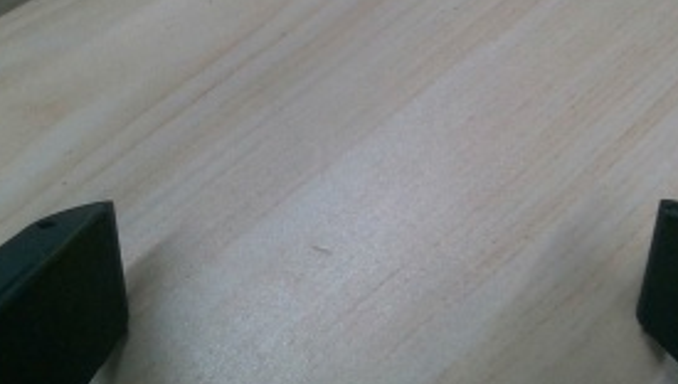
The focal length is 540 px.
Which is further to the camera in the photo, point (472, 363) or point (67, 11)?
point (67, 11)

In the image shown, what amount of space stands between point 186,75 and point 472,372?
4.52 inches

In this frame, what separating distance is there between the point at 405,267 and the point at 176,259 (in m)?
0.058

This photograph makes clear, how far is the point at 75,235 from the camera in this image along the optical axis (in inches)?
3.12

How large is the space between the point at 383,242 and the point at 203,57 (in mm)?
81

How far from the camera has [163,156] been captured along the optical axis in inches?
5.81

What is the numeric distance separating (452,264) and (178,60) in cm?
10.1

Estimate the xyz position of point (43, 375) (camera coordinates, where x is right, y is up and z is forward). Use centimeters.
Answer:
(-4.0, -2.5, 7.1)

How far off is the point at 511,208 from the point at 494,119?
0.093 feet

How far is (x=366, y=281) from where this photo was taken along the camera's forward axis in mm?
132

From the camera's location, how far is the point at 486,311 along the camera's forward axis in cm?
13.0

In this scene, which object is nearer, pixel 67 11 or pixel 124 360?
pixel 124 360

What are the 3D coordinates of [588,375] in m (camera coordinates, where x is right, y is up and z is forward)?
(0.057, -0.042, 0.123)

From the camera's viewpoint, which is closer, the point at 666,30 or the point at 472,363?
the point at 472,363

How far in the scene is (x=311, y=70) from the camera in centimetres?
16.2

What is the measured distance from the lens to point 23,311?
0.067 meters

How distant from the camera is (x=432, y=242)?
0.138m

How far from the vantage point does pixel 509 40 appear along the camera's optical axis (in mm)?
169

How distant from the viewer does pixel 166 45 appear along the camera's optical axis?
0.544 ft

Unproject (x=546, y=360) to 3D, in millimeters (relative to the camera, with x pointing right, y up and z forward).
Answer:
(48, -39, 125)

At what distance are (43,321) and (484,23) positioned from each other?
151 mm
